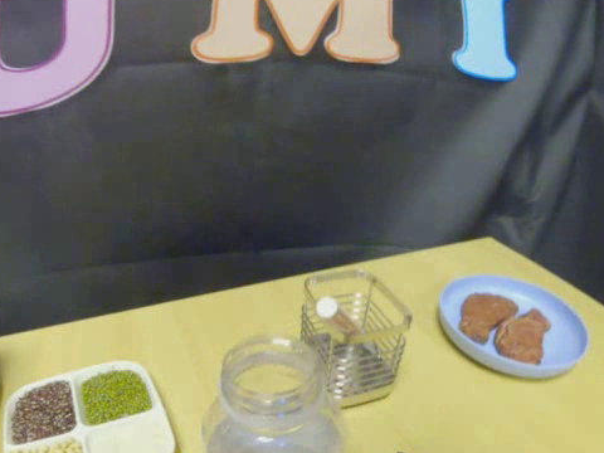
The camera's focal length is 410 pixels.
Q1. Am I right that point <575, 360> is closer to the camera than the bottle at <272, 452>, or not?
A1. no

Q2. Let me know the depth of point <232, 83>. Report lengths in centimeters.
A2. Roughly 56 centimeters.

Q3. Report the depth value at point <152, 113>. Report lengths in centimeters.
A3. Roughly 53 centimeters.

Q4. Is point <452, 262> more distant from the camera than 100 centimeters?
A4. no

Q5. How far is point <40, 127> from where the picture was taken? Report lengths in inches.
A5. Approximately 18 inches.

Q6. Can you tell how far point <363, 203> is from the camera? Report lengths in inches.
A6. That's 28 inches.

